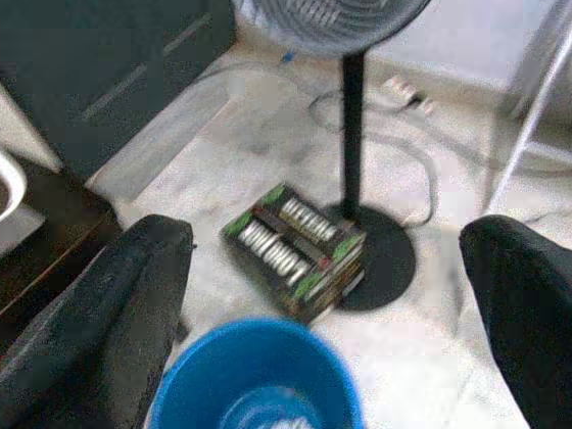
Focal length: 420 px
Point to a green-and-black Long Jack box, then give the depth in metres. (295, 247), 0.769 m
